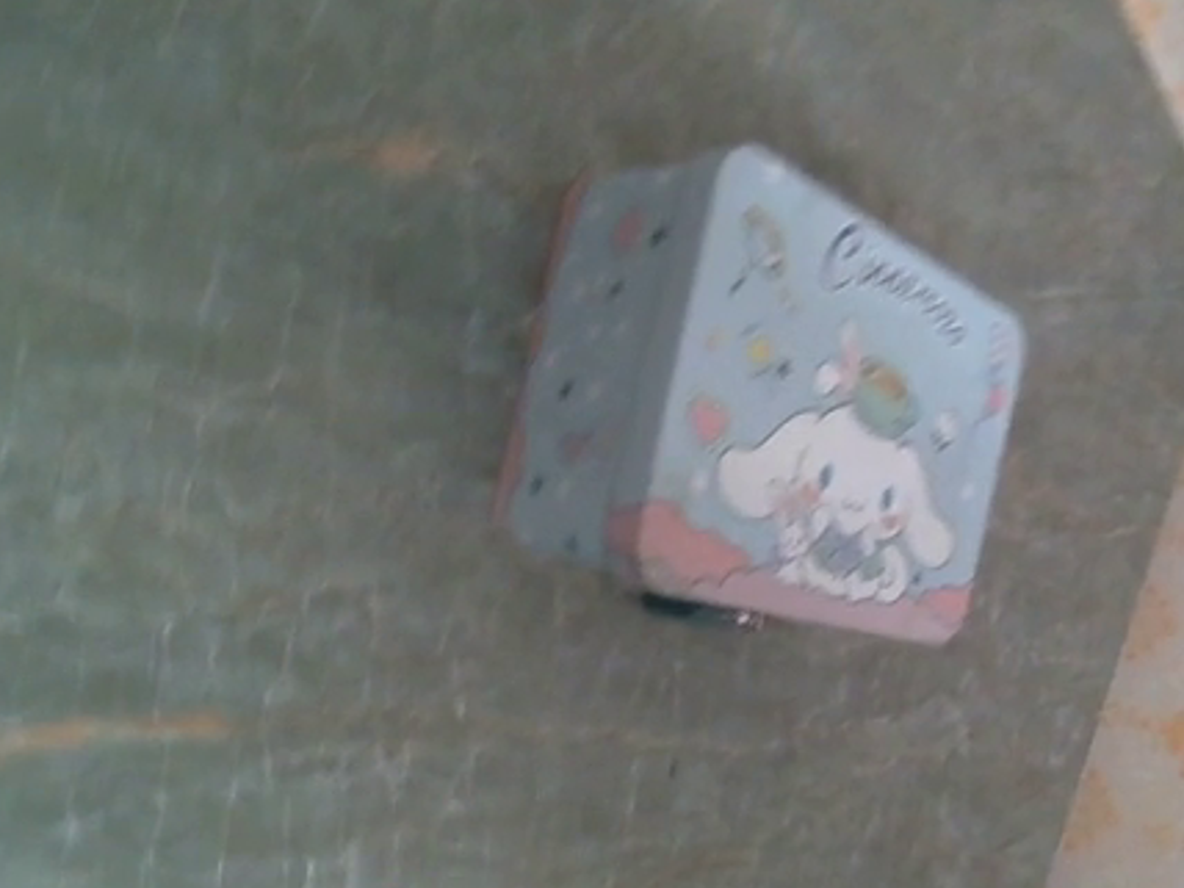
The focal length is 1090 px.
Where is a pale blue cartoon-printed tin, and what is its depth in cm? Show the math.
Location: (762, 427)
Edges: (720, 606), (815, 188)
Apparent size = sqrt((815 - 720)**2 + (606 - 188)**2) = 429 px
True size ~ 12.8 cm
Distance = focal length * true size / apparent size = 1090 * 12.8 / 429 = 32.5 cm
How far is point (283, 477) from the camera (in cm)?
29.8
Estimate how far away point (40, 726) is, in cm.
26.4
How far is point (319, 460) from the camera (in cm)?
30.5
